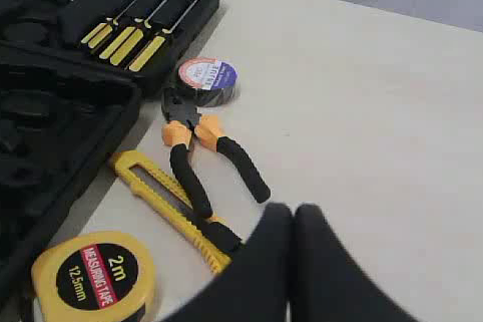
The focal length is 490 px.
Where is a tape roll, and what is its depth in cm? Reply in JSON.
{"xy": [206, 80], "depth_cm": 42.7}
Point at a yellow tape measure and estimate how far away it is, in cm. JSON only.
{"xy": [93, 281], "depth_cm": 26.3}
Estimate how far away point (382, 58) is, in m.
0.549
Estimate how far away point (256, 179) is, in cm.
34.4
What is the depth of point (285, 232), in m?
0.099
